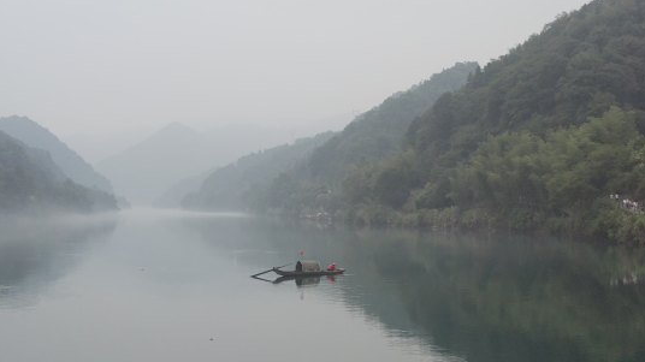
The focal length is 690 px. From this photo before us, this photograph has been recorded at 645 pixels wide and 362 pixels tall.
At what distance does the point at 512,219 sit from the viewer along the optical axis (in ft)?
252

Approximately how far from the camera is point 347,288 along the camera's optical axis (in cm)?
3883

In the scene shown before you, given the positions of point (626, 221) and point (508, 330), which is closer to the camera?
point (508, 330)

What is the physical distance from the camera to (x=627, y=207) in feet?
186

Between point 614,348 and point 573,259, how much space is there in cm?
2577

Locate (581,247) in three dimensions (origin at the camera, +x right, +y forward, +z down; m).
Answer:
(20.91, 55.73, 5.34)

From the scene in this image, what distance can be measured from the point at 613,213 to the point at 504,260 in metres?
14.7

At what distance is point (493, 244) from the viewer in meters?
62.5

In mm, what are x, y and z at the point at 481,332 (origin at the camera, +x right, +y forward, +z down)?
(5987, 25861, 5695)

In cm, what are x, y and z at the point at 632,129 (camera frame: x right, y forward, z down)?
(3038, 6800, -506)

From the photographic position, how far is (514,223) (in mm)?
76251

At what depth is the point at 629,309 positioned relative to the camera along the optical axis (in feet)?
94.0

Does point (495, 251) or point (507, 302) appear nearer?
point (507, 302)

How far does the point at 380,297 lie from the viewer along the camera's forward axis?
3504cm

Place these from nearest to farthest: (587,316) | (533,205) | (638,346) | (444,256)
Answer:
(638,346) → (587,316) → (444,256) → (533,205)

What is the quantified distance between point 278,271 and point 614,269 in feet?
66.2

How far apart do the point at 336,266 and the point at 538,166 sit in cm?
3332

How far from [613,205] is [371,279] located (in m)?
28.5

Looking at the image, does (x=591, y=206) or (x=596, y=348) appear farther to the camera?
(x=591, y=206)

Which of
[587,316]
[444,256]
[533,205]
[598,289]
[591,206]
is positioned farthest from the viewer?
[533,205]

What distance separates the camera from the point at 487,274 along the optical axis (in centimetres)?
4148

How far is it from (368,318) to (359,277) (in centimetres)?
1337

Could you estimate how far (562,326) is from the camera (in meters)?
26.4
